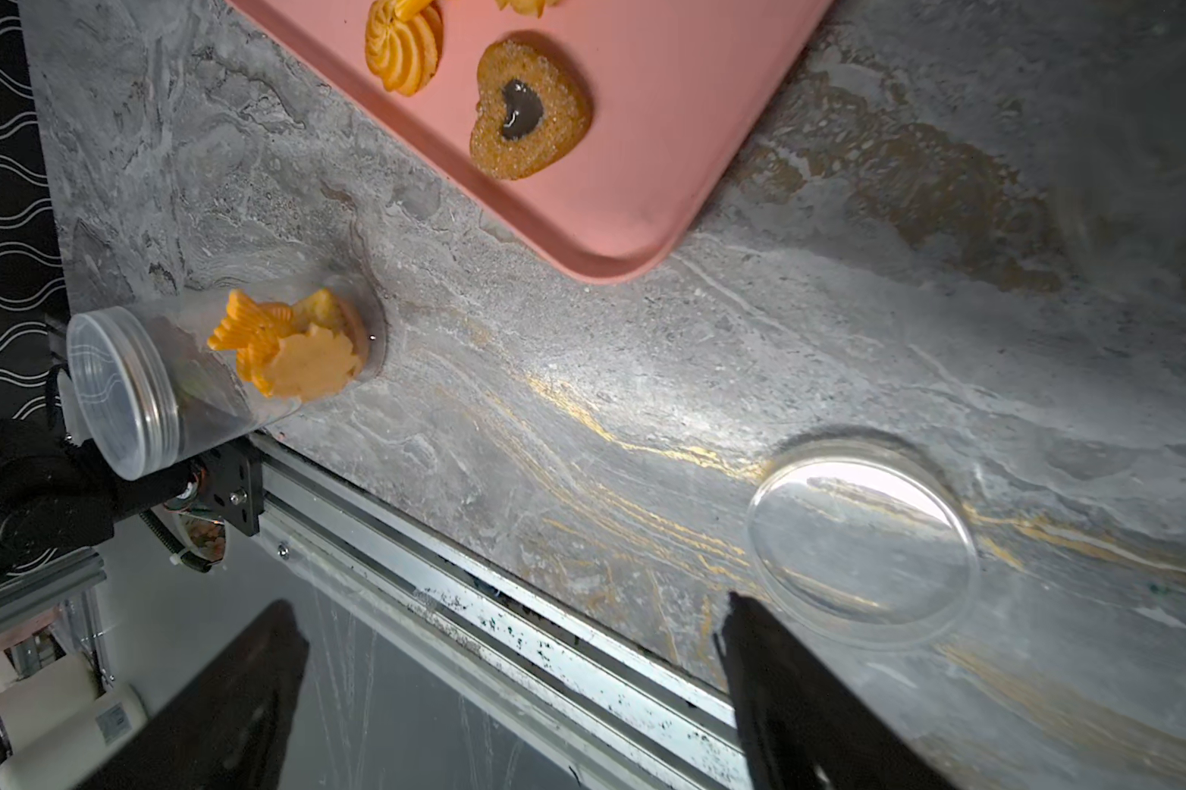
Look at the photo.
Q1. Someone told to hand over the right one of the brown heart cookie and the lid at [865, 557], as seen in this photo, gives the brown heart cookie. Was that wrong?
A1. yes

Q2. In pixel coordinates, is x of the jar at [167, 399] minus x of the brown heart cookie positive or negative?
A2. negative

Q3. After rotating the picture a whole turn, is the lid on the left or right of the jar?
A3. right

